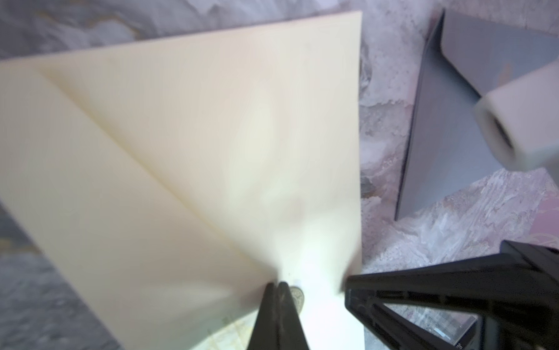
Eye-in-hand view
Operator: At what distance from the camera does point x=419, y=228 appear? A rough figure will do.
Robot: 6in
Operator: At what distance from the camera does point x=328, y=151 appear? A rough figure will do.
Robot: 4in
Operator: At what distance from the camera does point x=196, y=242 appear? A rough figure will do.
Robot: 3in
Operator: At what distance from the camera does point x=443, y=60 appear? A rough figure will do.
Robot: 5in
